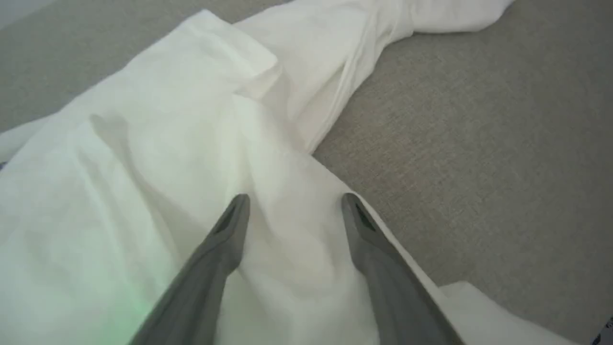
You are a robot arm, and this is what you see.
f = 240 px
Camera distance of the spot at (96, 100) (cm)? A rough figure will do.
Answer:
Approx. 15 cm.
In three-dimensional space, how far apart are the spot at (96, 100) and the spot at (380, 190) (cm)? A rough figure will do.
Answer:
Approx. 18 cm.
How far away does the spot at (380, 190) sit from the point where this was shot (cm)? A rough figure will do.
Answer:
Approx. 13 cm.
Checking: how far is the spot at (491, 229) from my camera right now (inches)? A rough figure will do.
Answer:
Approx. 5 in.
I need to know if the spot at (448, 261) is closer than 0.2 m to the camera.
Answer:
Yes.
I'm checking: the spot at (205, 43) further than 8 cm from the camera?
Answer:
Yes.
